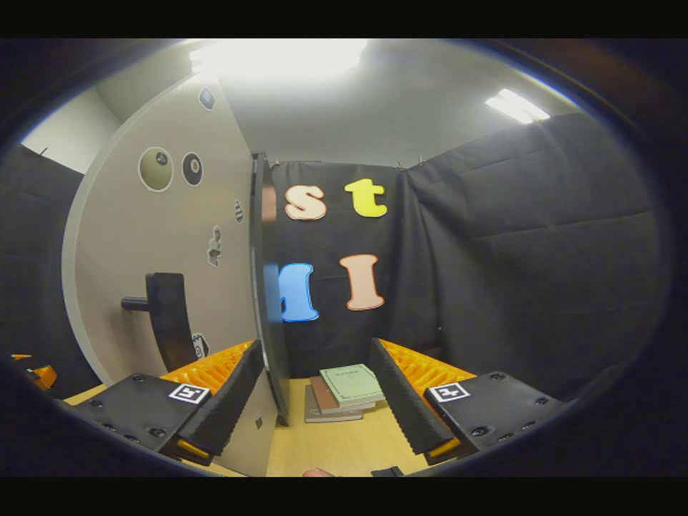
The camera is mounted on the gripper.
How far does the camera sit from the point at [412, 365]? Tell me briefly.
The point at [412, 365] lies at roughly 4.4 in from the camera.

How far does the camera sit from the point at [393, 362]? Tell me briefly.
The point at [393, 362] lies at roughly 4.5 in from the camera.

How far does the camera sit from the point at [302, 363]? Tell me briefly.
The point at [302, 363] lies at roughly 37.1 in from the camera.

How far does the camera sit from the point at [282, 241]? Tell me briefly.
The point at [282, 241] lies at roughly 36.7 in from the camera.

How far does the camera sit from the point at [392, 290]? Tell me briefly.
The point at [392, 290] lies at roughly 40.7 in from the camera.

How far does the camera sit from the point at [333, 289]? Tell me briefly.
The point at [333, 289] lies at roughly 38.2 in from the camera.

